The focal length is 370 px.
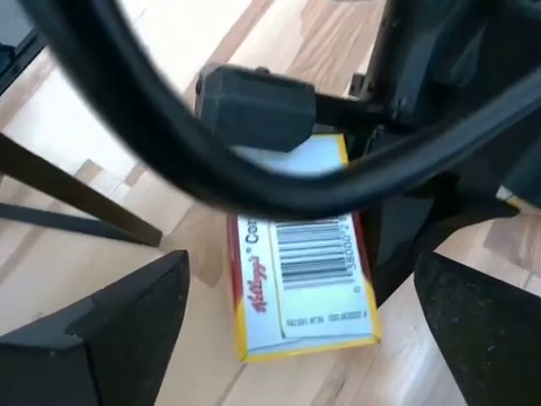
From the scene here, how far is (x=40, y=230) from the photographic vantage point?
25.6cm

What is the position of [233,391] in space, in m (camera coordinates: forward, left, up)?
(0.214, 0.022, -0.112)

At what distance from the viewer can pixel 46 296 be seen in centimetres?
24.2

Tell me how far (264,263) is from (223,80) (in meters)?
0.05

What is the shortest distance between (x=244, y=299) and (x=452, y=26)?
10.2 centimetres

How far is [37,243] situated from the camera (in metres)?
0.25

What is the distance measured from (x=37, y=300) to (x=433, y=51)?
26.9 cm

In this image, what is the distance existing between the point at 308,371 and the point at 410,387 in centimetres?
5.9

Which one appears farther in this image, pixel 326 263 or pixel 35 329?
pixel 326 263

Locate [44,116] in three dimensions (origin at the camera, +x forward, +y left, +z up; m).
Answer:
(0.282, 0.176, 0.067)

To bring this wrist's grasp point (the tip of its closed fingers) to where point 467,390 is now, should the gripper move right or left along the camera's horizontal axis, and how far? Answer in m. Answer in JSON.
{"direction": "right", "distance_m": 0.035}

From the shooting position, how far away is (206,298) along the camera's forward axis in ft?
0.76

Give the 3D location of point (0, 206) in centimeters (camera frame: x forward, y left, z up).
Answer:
(26.2, 19.6, -0.3)

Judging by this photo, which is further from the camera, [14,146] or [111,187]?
[111,187]

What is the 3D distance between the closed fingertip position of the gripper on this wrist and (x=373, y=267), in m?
0.05

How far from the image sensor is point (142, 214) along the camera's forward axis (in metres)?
0.25

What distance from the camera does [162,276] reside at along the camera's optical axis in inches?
3.37

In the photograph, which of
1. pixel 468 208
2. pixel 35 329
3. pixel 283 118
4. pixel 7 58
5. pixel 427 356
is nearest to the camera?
pixel 35 329

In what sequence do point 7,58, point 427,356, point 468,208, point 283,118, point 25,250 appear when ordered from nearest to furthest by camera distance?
point 283,118, point 468,208, point 427,356, point 25,250, point 7,58

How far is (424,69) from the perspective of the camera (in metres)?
0.12

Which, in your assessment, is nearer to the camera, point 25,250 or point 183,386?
point 183,386

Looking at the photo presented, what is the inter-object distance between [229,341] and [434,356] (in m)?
0.12

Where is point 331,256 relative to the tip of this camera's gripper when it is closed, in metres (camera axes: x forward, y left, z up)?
(-0.005, -0.007, 0.004)

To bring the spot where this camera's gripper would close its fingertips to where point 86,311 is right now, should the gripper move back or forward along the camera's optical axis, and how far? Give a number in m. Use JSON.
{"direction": "back", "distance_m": 0.042}

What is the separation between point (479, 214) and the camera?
0.462 ft

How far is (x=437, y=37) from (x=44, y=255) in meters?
0.27

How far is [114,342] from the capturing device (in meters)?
0.07
